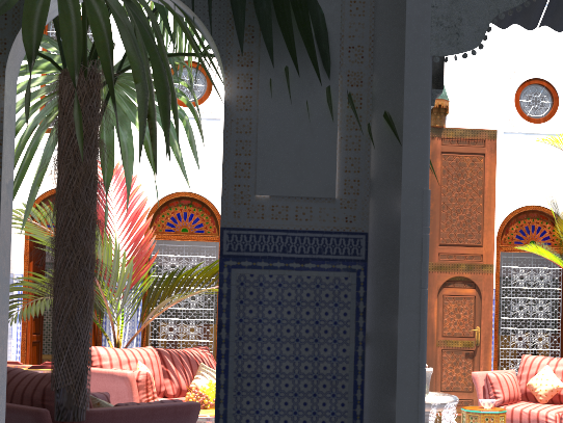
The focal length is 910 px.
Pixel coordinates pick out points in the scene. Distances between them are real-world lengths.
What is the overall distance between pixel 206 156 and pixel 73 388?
4.54 metres

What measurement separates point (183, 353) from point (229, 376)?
372 centimetres

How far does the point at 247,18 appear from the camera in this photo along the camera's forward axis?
2979mm

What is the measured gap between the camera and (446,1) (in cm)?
273

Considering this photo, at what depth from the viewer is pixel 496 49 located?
309 inches

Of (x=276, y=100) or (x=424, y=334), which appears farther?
(x=276, y=100)

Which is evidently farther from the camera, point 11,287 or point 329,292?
point 11,287

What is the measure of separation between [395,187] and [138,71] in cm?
94

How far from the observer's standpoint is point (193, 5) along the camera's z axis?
2858 mm

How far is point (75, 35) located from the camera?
240cm

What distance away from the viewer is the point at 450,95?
7.78 meters

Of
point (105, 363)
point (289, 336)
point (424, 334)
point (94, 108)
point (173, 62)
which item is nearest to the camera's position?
point (424, 334)

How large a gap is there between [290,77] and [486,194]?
4980 mm

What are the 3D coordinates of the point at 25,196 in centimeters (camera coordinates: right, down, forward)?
(-207, -11, 745)

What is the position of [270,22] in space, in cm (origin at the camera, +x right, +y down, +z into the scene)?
(-3, -58, 287)

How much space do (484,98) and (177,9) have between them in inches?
208

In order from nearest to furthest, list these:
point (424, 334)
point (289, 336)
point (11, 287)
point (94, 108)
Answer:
point (424, 334), point (289, 336), point (94, 108), point (11, 287)

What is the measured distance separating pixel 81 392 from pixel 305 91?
4.30ft

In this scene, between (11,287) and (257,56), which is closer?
(257,56)

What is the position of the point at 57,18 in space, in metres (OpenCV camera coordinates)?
(-0.77, -0.66, 3.20)

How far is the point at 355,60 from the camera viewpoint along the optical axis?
9.80ft

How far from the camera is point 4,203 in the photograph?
276cm

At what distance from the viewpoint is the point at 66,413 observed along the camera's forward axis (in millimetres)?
3172
